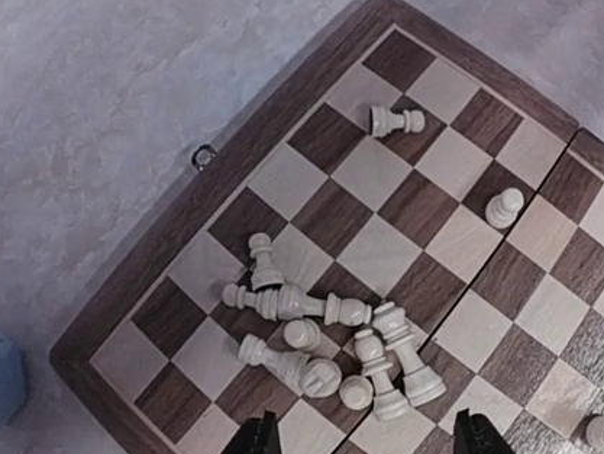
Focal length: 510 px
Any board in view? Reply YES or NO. YES.
